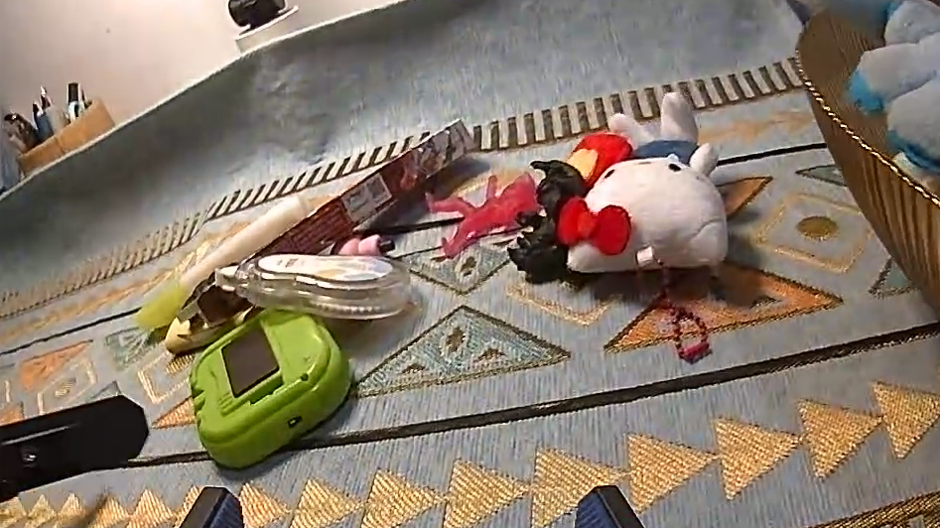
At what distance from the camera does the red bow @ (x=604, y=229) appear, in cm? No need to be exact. 20 centimeters.
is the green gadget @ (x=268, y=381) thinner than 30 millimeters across No.
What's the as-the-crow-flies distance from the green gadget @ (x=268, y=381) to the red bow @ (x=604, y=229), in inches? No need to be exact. 5 inches.
